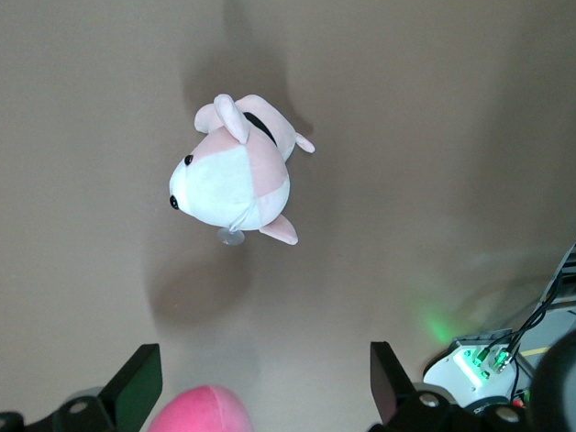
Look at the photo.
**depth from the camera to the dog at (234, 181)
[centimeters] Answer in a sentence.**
In camera coordinates, the dog at (234, 181) has a depth of 31.5 centimeters.

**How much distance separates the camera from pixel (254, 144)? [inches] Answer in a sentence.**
The camera is separated from pixel (254, 144) by 12.7 inches.

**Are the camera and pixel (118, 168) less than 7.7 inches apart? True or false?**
False

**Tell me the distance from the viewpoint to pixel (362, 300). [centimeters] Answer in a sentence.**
The distance between the lens and pixel (362, 300) is 66.0 centimeters.

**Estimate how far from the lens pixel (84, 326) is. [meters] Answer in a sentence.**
The z-distance from the camera to pixel (84, 326) is 0.550 meters.

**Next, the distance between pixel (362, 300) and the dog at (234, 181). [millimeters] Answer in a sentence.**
Taking depth into account, pixel (362, 300) and the dog at (234, 181) are 435 millimeters apart.

